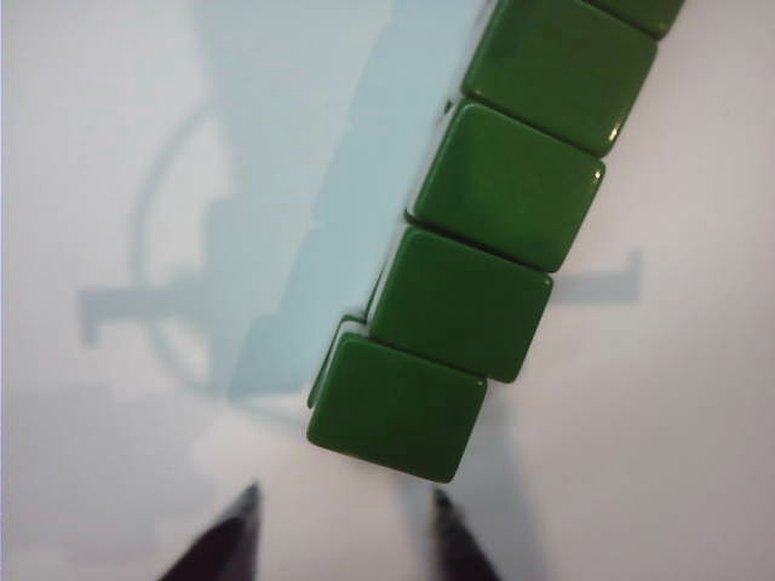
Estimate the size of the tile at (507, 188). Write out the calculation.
Actual size ~ 4.3 cm
Edges: (436, 156), (580, 222)
Size in the image = sqrt((580 - 436)**2 + (222 - 156)**2) = 158 px
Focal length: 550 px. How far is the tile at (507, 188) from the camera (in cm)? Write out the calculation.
Depth = focal length * actual size / size in the image = 550 * 4.3 / 158 = 15.0 cm
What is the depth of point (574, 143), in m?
0.144
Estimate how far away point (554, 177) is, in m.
0.145
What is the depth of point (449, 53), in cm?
18.2
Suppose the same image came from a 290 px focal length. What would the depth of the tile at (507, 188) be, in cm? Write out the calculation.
Depth = focal length * actual size / size in the image = 290 * 4.3 / 158 = 7.9 cm
